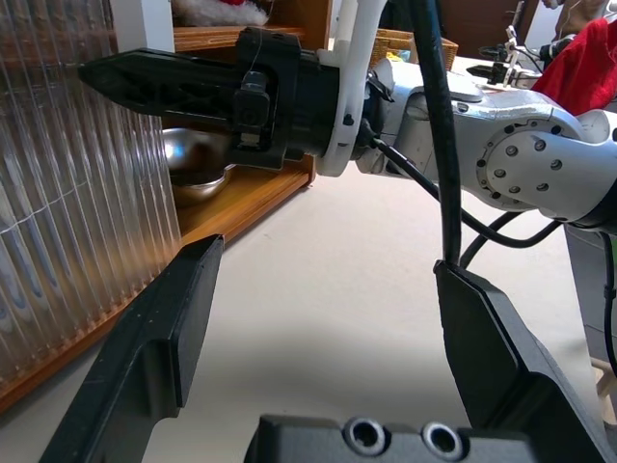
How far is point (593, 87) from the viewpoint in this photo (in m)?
0.912

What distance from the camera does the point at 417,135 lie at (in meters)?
0.182

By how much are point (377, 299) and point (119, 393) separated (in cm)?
24.4

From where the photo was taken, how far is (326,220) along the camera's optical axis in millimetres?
374

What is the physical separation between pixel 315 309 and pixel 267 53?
0.178m

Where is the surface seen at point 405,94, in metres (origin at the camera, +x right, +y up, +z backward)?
(0.045, 0.064, -0.173)

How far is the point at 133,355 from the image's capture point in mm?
64

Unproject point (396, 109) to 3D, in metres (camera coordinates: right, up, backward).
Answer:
(0.041, 0.058, -0.176)

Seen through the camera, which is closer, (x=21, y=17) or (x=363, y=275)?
(x=21, y=17)

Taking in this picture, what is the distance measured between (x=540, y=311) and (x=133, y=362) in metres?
0.320

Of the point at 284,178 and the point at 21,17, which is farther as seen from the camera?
the point at 284,178

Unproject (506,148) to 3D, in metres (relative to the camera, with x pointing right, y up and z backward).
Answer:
(0.095, 0.041, -0.180)

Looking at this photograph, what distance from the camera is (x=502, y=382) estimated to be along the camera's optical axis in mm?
74

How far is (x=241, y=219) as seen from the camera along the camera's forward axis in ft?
1.051

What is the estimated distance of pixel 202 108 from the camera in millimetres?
158

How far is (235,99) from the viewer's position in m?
0.148

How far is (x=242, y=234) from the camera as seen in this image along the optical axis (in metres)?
0.339

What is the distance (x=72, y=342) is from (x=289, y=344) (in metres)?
0.122

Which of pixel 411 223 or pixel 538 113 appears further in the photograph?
pixel 411 223

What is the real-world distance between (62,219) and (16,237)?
0.064ft

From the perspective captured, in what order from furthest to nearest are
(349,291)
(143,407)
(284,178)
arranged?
(284,178) > (349,291) > (143,407)

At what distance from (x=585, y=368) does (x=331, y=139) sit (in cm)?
23.6

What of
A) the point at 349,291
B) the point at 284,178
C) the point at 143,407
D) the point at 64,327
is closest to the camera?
the point at 143,407
